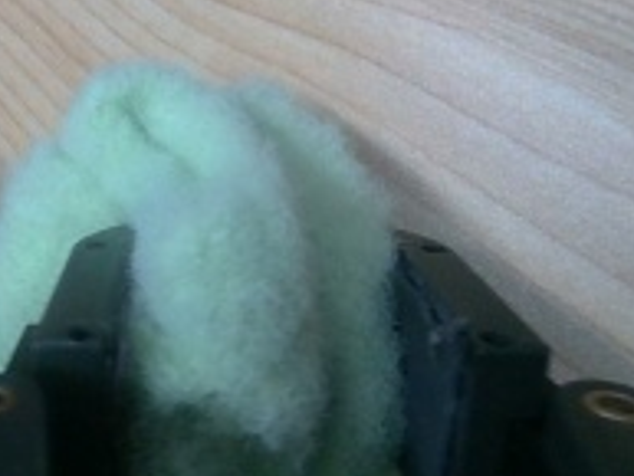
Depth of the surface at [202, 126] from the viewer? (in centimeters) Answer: Maybe 9.3 centimeters.
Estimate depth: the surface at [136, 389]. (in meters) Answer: It's roughly 0.075 meters from the lens.
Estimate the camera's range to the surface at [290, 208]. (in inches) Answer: 3.4 inches from the camera.
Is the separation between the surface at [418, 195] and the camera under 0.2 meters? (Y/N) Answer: Y
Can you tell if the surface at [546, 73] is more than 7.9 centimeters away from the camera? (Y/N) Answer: Y
